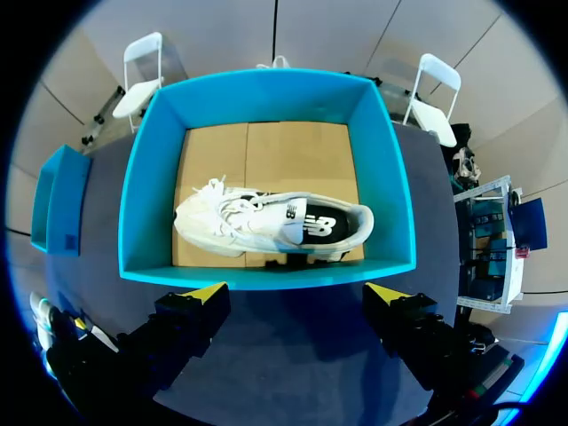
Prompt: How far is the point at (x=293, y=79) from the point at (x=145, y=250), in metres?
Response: Around 0.349m.

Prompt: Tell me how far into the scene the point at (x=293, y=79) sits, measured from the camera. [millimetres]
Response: Around 239mm.

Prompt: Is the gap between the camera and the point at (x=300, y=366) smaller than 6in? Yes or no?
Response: No.

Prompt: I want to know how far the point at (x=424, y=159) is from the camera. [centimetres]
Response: Around 38.9cm.

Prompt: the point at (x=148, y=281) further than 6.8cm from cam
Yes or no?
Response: Yes.

